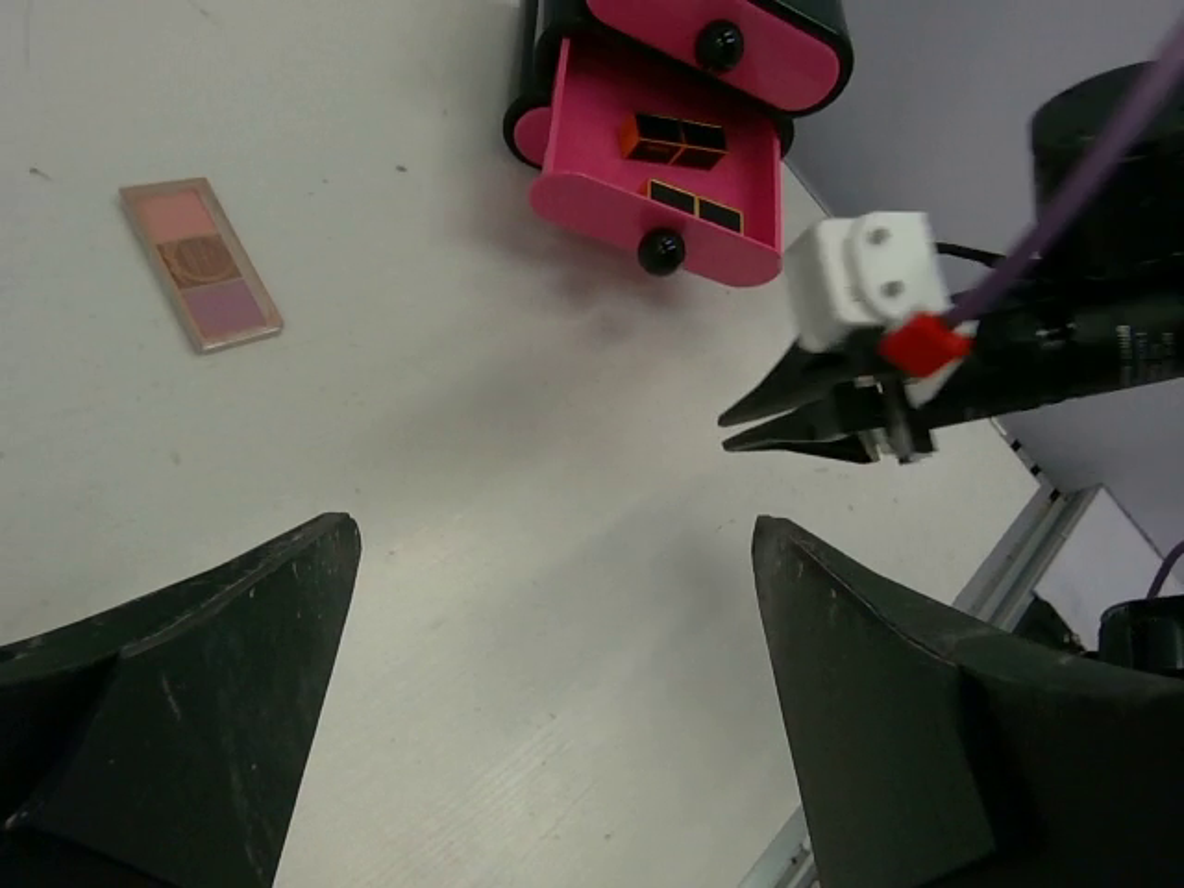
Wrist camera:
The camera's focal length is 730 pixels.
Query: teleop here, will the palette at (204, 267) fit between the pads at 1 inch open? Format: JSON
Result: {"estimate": false}
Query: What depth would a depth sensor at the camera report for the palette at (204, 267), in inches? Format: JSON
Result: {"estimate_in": 15.7}
